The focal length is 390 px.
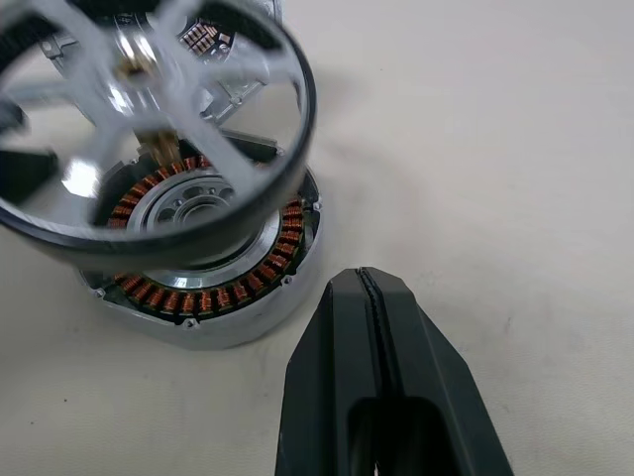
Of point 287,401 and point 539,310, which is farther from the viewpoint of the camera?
point 539,310

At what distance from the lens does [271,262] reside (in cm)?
14.6

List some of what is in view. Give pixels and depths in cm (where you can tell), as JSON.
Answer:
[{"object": "housing", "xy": [213, 278], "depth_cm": 14.1}, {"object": "rotor", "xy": [149, 118]}]

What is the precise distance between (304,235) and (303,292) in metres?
0.023

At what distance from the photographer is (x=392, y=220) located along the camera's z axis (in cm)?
18.1

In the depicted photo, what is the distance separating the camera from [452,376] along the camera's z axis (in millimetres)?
63

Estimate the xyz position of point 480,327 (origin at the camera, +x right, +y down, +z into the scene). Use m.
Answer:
(0.066, 0.035, 0.155)

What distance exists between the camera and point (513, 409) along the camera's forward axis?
0.452ft

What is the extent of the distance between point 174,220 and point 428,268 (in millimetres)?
107

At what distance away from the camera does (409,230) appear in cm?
17.8

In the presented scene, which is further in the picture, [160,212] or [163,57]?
[160,212]

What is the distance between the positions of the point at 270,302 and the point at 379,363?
7.5 centimetres

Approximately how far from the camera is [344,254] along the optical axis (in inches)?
6.84

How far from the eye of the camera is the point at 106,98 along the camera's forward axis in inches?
3.56

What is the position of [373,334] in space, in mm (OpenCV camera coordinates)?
(11, 17, 69)

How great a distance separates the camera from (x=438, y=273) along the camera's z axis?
0.167 m

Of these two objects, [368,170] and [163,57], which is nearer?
[163,57]

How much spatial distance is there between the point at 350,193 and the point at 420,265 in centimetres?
4.8
